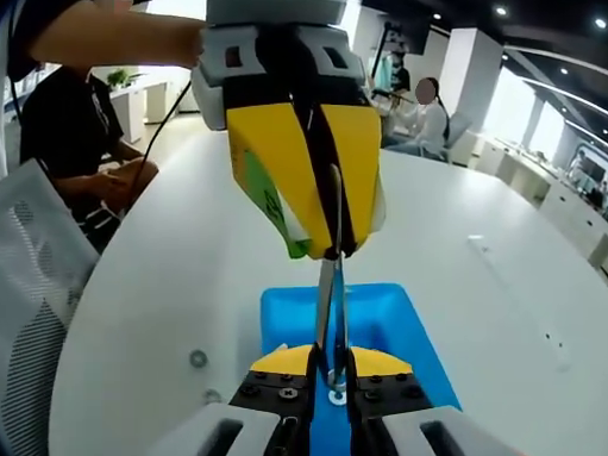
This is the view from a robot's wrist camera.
Between the washer at (338,398) and the container at (390,323), the distance is 8.3 centimeters.
The container at (390,323) has a depth from the camera of 20.6 centimeters.
The distance from the camera to the washer at (338,398) is 16.1 centimeters.
The depth of the spot at (437,67) exceeds that of the spot at (168,144) by 61.0 centimeters.
A string stretched from the spot at (437,67) to the spot at (393,44) would measure 274.0 centimeters.
